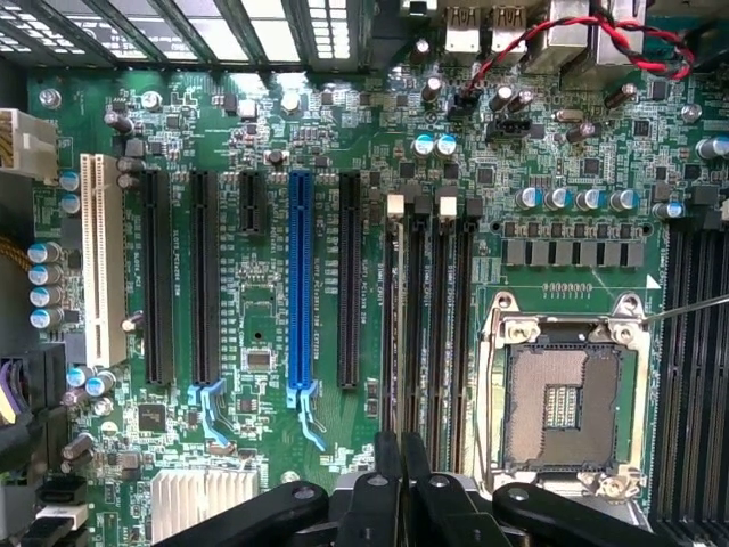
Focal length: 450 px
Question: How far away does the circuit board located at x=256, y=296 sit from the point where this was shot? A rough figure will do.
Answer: Around 20 cm.

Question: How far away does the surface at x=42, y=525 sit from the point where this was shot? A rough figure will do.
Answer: Around 19 cm.

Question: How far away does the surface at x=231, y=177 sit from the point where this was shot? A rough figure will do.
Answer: Around 19 cm.

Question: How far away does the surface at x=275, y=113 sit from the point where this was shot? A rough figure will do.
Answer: Around 19 cm.

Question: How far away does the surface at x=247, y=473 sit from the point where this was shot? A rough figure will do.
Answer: Around 20 cm.

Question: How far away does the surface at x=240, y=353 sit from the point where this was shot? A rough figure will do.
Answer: Around 20 cm.

